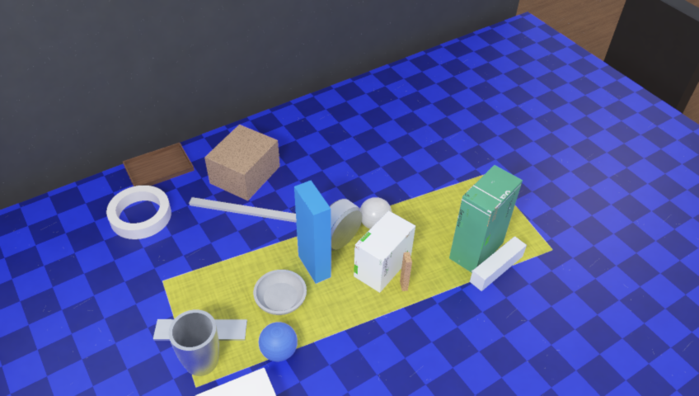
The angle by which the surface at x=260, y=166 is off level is 90°.
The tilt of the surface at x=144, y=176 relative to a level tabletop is 0°.
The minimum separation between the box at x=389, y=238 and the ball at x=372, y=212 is 17 mm.
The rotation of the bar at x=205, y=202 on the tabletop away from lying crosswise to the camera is 11°.
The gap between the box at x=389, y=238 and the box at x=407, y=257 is 13 mm.
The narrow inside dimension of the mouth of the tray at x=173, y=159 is 73 mm.
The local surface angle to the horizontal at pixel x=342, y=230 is 90°.
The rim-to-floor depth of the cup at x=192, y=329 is 82 mm.
